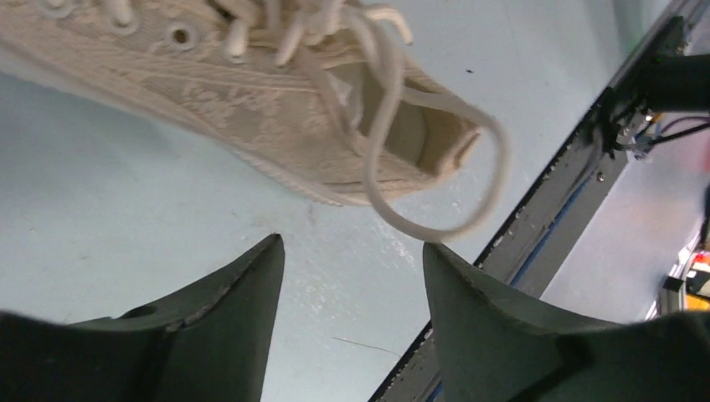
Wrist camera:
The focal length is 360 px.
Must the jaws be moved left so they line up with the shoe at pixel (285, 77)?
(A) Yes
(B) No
A
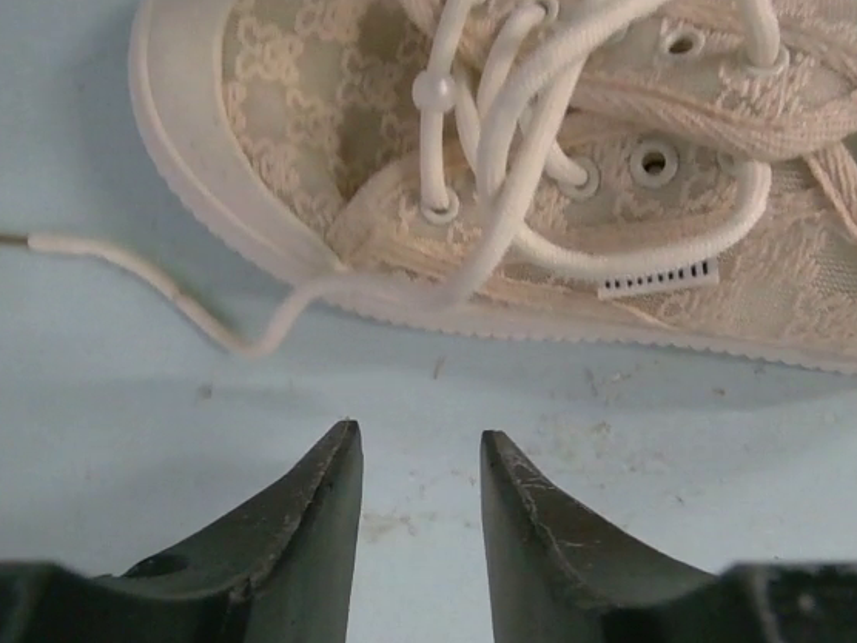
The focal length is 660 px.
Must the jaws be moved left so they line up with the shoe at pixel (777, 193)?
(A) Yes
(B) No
B
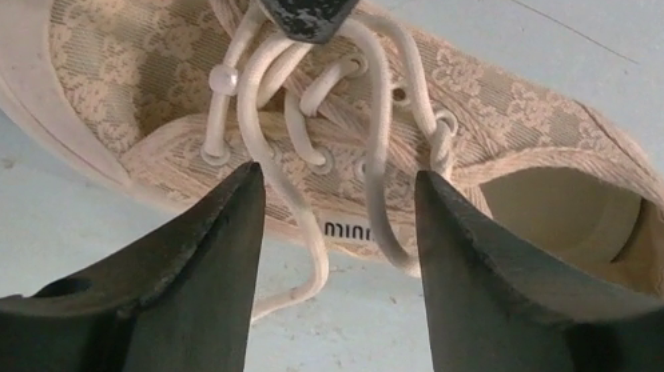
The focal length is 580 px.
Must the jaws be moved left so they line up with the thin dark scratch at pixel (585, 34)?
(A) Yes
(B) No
B
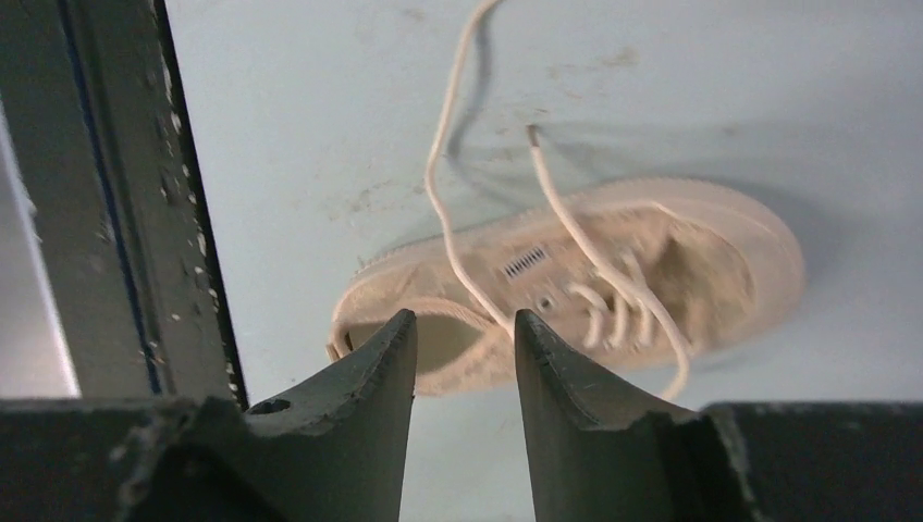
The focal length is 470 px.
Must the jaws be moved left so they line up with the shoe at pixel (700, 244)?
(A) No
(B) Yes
A
